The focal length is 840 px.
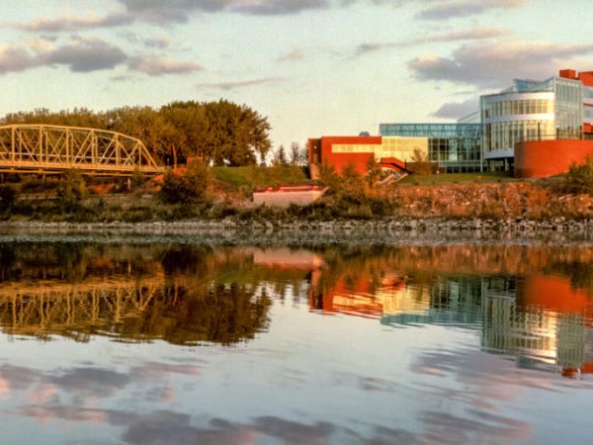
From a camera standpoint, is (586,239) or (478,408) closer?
(478,408)

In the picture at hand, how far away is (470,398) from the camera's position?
48.9 feet

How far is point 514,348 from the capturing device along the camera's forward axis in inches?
779

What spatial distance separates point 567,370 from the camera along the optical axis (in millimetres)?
17278

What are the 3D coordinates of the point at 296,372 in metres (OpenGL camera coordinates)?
(-0.01, -3.12, -17.41)

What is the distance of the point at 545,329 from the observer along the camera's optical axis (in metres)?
22.6

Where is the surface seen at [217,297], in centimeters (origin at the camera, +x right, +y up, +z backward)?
(-281, -267, -2999)

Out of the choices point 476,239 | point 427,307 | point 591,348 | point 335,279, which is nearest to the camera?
point 591,348

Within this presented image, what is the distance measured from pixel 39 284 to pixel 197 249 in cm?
2418

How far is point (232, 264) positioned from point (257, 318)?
68.6ft

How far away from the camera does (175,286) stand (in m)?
34.0

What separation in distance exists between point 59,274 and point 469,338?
81.3 ft

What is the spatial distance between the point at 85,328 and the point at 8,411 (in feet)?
29.0

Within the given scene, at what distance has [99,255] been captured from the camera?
53.9 metres

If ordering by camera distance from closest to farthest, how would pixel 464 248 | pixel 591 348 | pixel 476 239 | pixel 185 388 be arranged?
pixel 185 388 → pixel 591 348 → pixel 464 248 → pixel 476 239

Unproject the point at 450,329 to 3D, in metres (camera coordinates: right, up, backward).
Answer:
(4.20, -2.93, -22.74)

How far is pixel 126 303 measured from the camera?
28669mm

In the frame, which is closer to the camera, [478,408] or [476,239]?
[478,408]

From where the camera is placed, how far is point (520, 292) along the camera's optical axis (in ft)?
104

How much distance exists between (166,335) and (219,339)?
5.04 ft

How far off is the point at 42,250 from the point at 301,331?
41.4 meters

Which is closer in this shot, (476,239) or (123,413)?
(123,413)

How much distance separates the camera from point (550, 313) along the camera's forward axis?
25.7 metres
